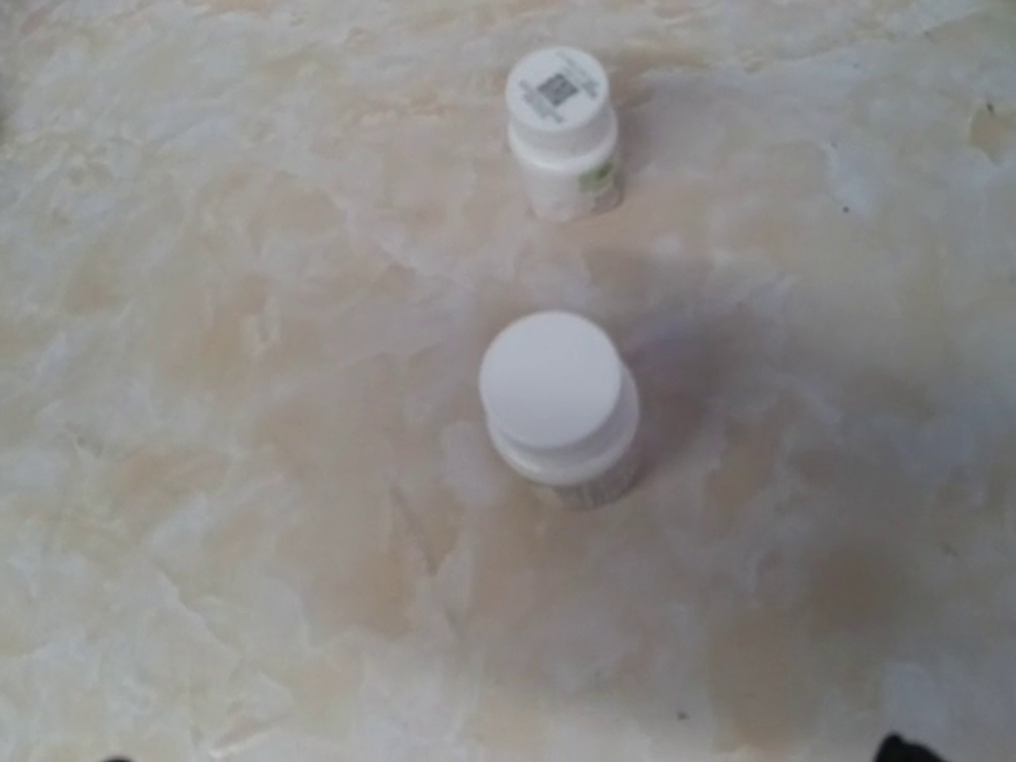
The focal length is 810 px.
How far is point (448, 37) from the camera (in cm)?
26.7
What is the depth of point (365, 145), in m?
0.257
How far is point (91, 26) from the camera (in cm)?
30.7
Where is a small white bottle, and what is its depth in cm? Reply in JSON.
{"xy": [562, 119], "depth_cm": 18.9}
